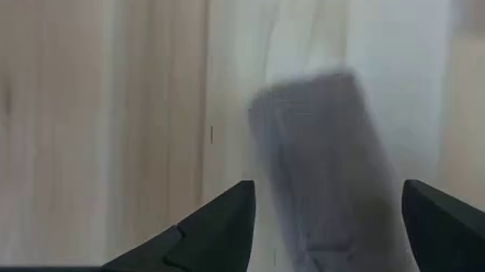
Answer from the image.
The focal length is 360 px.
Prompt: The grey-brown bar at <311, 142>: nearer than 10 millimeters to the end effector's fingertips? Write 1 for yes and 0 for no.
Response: 0

